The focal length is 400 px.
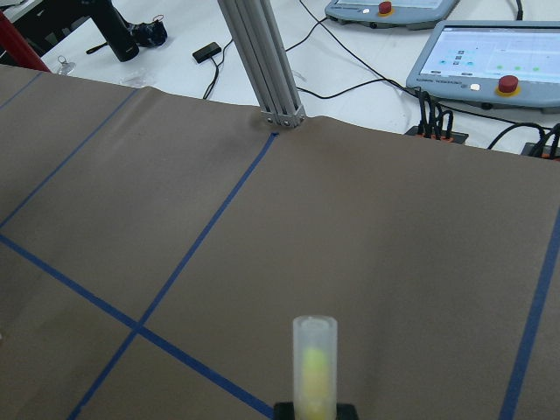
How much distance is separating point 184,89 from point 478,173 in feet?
2.488

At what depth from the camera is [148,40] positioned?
1.202m

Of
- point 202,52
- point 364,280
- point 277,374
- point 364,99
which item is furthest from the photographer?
point 202,52

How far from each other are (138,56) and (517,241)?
1138 millimetres

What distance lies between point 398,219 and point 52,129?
30.17 inches

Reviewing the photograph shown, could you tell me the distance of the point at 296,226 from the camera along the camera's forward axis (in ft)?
1.748

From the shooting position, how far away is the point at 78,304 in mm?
558

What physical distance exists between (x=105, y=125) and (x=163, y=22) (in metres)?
0.650

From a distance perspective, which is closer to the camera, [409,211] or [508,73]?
[409,211]

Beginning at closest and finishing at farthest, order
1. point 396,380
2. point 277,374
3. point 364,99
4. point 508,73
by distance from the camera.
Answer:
point 396,380 < point 277,374 < point 508,73 < point 364,99

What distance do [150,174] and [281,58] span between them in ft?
0.966

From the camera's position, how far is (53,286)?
0.592 metres

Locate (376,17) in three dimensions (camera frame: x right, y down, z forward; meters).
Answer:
(0.219, -0.433, 0.915)

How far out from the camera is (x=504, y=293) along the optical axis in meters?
0.407

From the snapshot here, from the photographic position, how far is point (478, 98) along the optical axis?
26.73 inches

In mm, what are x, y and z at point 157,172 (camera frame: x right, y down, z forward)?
(-208, -60, 682)

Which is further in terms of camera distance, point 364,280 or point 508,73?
point 508,73

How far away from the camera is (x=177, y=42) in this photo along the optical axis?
46.74 inches

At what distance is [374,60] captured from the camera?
87.1 cm

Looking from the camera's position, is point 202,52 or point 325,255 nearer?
point 325,255

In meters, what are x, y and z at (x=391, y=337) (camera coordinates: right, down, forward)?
(0.114, 0.132, 0.414)

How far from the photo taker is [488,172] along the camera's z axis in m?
0.497

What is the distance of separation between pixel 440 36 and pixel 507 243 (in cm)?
54.0
